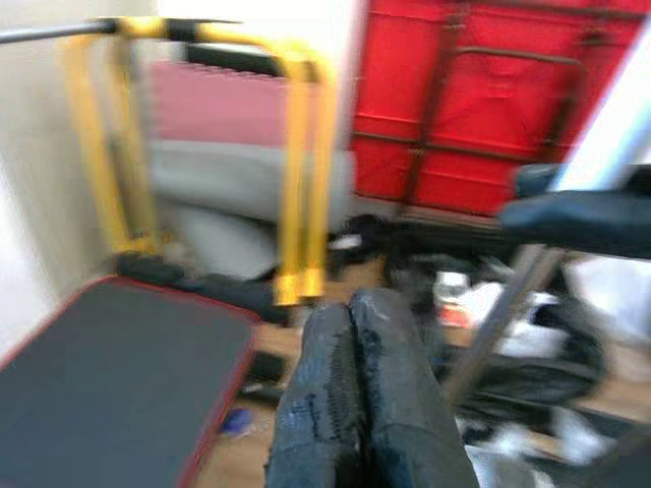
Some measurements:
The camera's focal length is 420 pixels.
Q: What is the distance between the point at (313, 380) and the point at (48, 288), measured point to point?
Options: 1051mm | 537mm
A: 1051mm
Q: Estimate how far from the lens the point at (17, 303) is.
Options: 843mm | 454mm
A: 843mm
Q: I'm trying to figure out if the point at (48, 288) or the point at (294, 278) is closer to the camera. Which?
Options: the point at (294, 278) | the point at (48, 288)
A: the point at (48, 288)
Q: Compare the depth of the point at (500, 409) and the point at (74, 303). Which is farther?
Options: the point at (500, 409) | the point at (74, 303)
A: the point at (500, 409)
